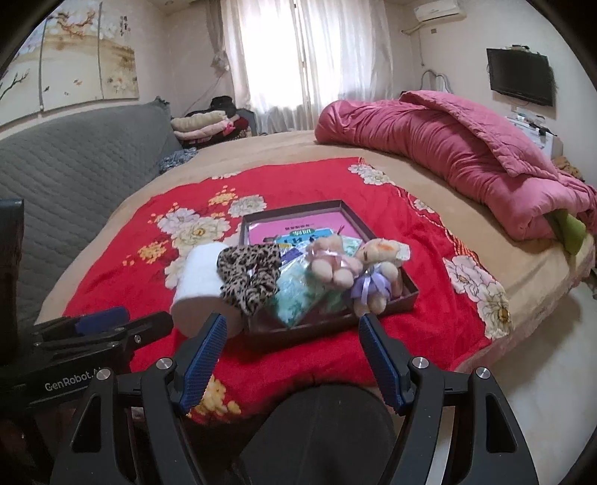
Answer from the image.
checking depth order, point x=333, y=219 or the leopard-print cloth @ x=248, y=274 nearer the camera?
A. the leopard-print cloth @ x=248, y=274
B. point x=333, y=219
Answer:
A
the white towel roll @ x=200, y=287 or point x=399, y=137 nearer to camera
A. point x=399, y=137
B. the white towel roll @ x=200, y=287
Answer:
B
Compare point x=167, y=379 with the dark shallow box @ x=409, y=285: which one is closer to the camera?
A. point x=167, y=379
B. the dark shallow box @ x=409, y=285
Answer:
A
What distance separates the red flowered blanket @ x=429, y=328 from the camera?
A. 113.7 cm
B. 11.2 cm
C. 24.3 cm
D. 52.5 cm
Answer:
C
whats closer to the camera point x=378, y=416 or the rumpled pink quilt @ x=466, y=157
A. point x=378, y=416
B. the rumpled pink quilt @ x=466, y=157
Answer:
A
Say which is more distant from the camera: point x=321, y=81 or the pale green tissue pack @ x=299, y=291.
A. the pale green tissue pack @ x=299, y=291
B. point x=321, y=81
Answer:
B
